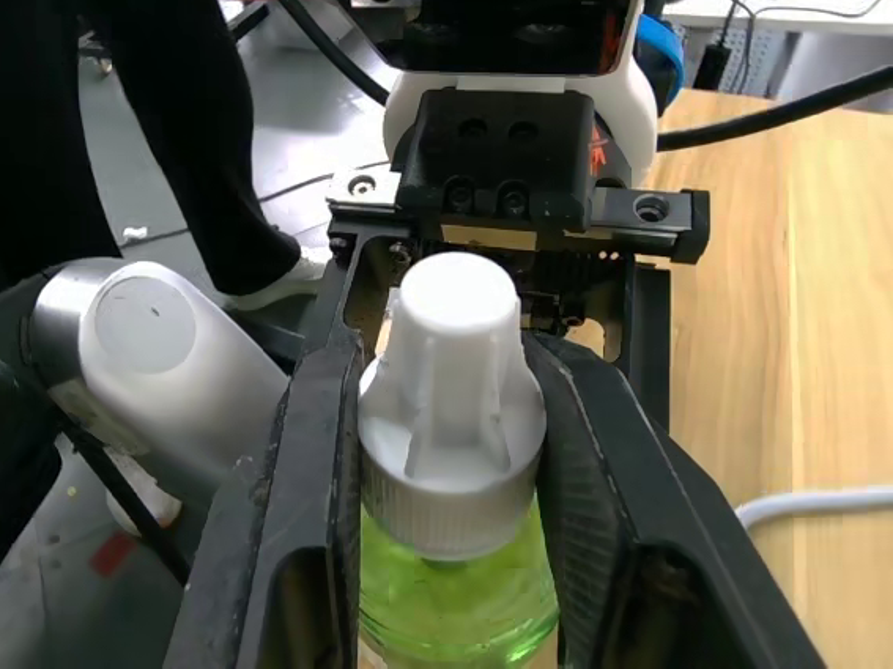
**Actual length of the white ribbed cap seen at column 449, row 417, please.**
Approximately 4.3cm.

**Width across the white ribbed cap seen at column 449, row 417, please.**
Approximately 2.5cm.

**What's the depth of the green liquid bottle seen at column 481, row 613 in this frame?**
Approximately 9.9cm.

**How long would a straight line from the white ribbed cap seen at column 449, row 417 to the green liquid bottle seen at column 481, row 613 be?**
Approximately 4.3cm.

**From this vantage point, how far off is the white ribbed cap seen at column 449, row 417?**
Approximately 7.7cm.

